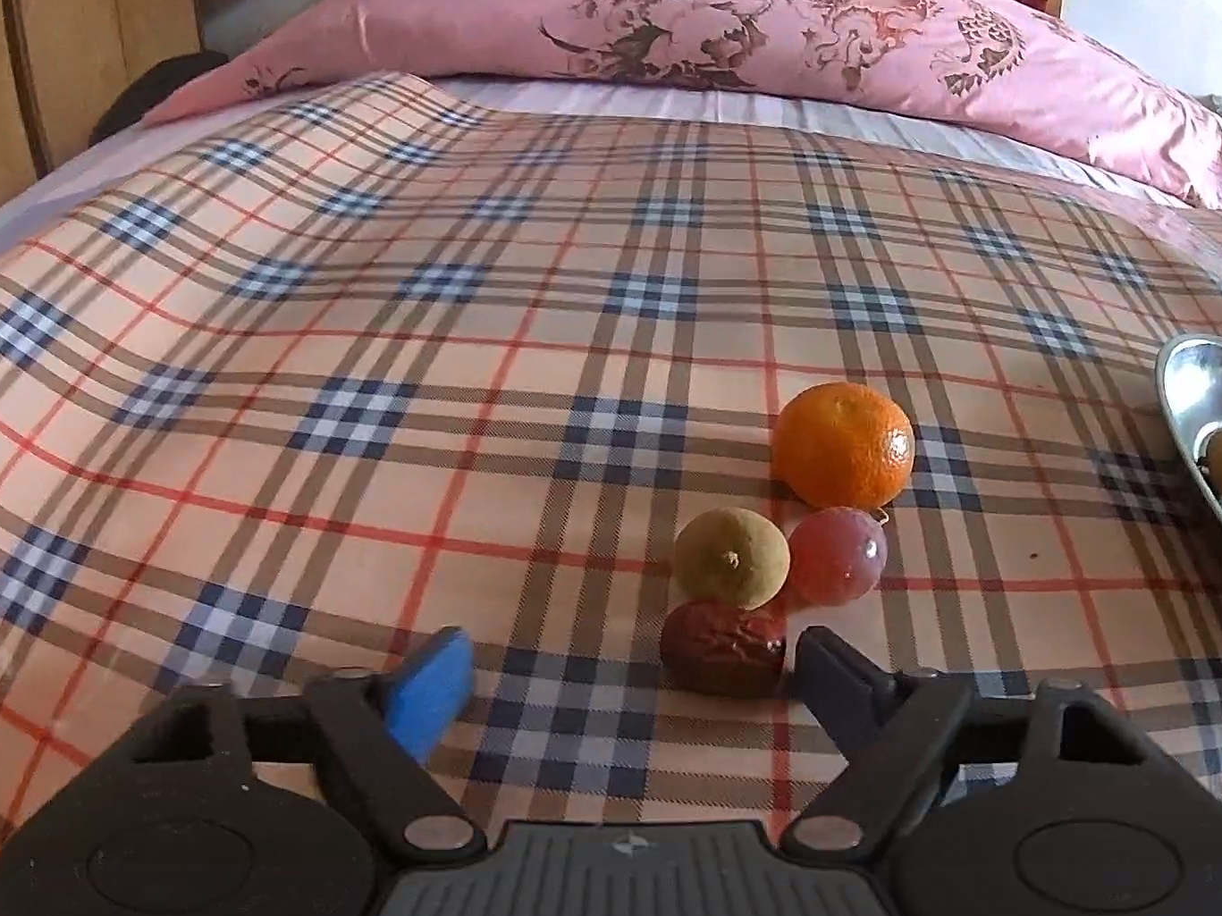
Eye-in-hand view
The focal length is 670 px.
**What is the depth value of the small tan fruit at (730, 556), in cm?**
15.8cm.

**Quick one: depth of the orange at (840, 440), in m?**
0.182m.

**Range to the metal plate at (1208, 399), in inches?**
9.1in.

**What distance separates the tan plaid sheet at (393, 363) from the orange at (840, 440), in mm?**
170mm.

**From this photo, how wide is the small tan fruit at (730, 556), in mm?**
29mm.

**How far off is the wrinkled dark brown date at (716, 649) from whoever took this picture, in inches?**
5.9in.

